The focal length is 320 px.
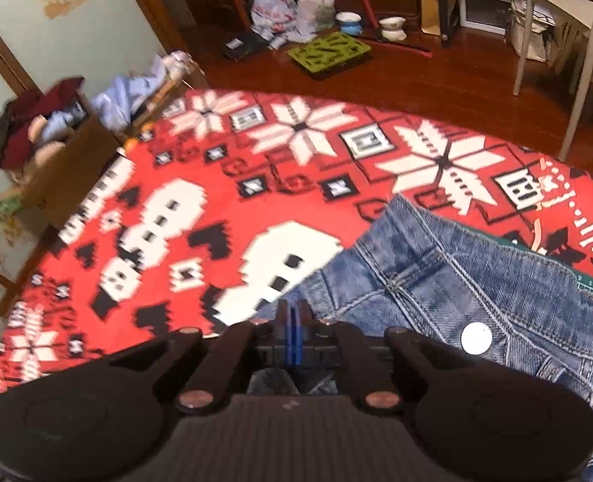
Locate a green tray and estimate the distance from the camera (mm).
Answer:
[329,50], 1221 mm

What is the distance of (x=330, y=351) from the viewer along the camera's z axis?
90mm

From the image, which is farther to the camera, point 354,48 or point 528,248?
point 354,48

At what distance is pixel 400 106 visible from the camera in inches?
39.33

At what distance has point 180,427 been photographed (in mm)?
48

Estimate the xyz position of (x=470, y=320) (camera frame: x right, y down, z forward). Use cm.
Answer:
(8.8, 4.1, 13.9)

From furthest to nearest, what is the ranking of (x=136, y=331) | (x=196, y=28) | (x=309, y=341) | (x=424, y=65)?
(x=196, y=28), (x=424, y=65), (x=136, y=331), (x=309, y=341)

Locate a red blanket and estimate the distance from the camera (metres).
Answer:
(224,215), 0.241 metres

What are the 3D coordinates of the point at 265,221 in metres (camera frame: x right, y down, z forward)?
(-0.023, -0.014, 0.227)

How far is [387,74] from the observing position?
1.112m

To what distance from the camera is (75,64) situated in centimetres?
98.9

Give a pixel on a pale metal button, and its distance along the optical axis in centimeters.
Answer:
(477, 337), 13.3 centimeters

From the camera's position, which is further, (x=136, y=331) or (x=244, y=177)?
(x=244, y=177)

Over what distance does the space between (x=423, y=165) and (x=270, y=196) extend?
118mm

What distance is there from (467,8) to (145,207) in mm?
1763

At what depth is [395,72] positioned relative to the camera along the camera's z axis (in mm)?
1107

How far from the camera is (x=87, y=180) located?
3.141ft

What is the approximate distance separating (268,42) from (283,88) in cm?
54.0

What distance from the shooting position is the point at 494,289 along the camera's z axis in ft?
0.479

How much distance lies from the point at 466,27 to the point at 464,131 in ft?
5.268
